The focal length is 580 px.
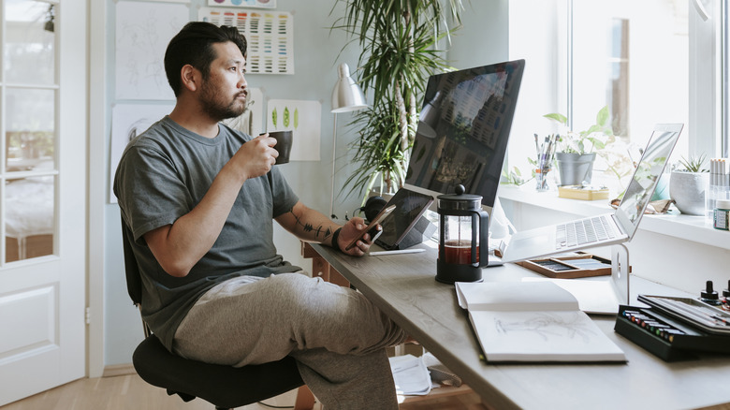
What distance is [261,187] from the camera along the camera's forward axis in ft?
5.84

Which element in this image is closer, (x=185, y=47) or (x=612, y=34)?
(x=185, y=47)

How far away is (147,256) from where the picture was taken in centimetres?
151

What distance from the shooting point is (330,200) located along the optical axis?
10.5 ft

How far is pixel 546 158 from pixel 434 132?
98cm

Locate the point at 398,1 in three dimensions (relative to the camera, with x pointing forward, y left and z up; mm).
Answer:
(2611, -149, 914)

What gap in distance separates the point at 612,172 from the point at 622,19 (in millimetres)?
618

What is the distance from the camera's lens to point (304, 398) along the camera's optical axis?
2.35 metres

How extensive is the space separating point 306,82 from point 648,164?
7.03ft

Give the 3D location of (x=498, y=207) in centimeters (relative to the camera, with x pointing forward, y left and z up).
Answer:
(194, -44, -1)

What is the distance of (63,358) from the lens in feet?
9.05

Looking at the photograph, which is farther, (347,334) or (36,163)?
(36,163)

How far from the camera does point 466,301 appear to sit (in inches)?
40.2

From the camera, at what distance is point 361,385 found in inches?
49.2

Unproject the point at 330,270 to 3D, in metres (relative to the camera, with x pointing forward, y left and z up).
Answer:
(2.50, 0.15, -0.28)

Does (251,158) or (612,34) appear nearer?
(251,158)

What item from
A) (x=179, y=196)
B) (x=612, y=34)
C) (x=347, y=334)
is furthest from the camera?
(x=612, y=34)

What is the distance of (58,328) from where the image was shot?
108 inches

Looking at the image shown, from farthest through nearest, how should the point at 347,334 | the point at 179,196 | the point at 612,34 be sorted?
the point at 612,34 > the point at 179,196 > the point at 347,334

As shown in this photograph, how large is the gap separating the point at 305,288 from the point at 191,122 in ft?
2.40

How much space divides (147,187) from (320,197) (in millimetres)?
1812

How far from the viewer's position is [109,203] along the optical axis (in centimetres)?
284

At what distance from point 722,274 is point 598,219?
0.49 metres
